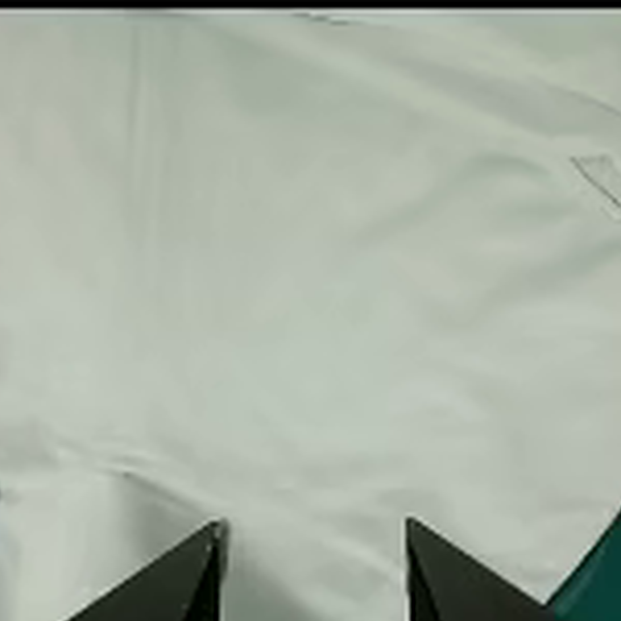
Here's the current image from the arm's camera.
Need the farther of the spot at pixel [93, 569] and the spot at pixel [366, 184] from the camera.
the spot at pixel [93, 569]
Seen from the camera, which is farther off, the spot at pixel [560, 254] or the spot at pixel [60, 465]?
the spot at pixel [60, 465]
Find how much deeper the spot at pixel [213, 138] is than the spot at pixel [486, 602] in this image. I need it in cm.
about 25.1 centimeters
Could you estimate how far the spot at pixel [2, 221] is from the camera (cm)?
about 41.3 centimeters
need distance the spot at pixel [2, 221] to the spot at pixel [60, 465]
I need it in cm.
about 11.2 centimeters
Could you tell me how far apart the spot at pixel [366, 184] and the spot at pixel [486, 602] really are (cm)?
about 25.2 centimeters
